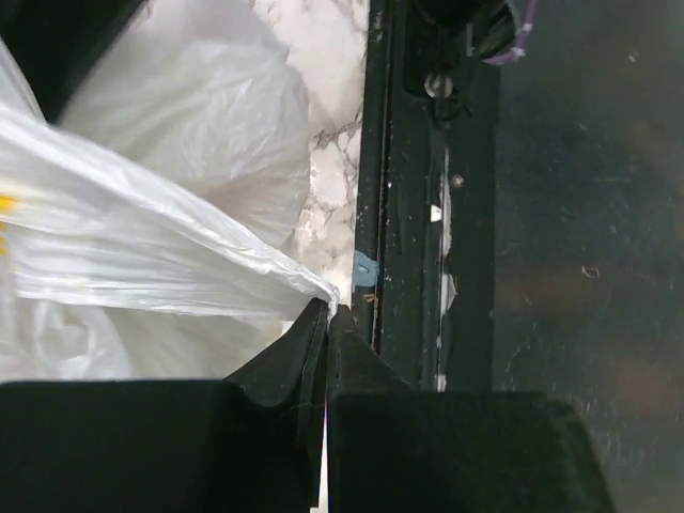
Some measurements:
1. Would you say the surface at (x=528, y=345) lies more than 84 cm from where the camera is?
No.
2. The surface at (x=513, y=146) is how far from the camera, in centimetres?
45.1 cm.
3. Let me know the depth of the surface at (x=652, y=486). Measure in centimetres.
48.3 cm.
4. quick q: the surface at (x=497, y=276) under 23 cm from the cam?
No.
5. Please compute the straight-line distance between the surface at (x=513, y=146) and the surface at (x=628, y=308). Measure in centimetres.
24.1 cm.
